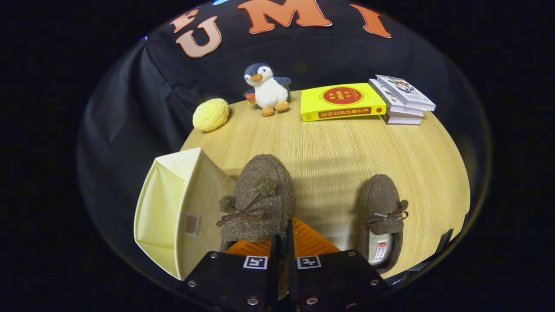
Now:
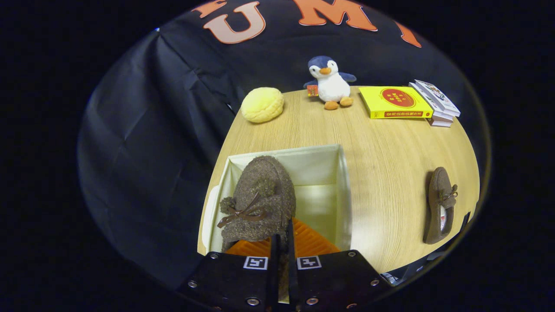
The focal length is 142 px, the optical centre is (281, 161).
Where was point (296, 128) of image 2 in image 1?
[231, 136]
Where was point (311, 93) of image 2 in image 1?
[251, 101]
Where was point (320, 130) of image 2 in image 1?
[249, 136]
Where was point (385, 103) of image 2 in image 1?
[322, 103]
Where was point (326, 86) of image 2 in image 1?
[260, 93]
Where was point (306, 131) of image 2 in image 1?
[238, 138]
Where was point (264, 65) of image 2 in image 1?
[224, 76]
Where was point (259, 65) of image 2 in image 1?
[220, 76]
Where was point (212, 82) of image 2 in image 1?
[184, 93]
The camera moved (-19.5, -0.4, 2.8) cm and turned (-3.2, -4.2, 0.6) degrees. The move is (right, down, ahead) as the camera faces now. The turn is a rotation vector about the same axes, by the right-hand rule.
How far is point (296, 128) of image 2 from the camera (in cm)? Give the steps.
Match in image 1: (231, 136)
Lens distortion: too large to triangulate
Depth ≈ 45.8 cm
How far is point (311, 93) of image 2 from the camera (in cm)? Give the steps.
Match in image 1: (251, 101)
Lens distortion: too large to triangulate
Depth ≈ 45.5 cm
